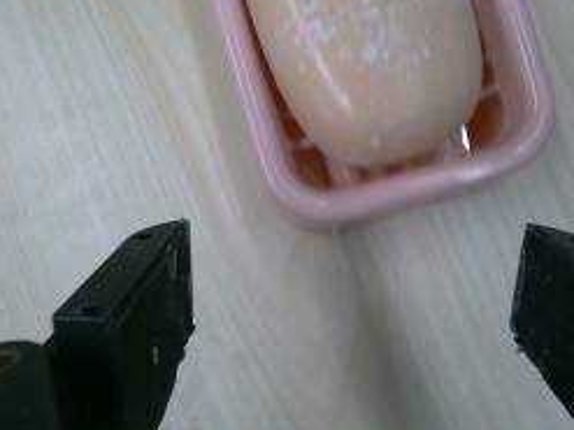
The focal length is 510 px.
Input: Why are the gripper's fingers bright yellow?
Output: The gripper's fingers are black, not bright yellow.
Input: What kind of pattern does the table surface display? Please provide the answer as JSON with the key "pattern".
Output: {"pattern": "wood grain"}
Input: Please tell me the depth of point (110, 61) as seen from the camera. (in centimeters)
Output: 17.8 cm
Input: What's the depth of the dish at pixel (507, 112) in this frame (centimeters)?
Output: 14.7 cm
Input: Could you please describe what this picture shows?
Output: The picture shows a smooth, peach-coloured, rounded object resembling a bar of soap in a pink dish on a light wood-grain surface, with the black fingers of a gripper visible at the lower left and right.
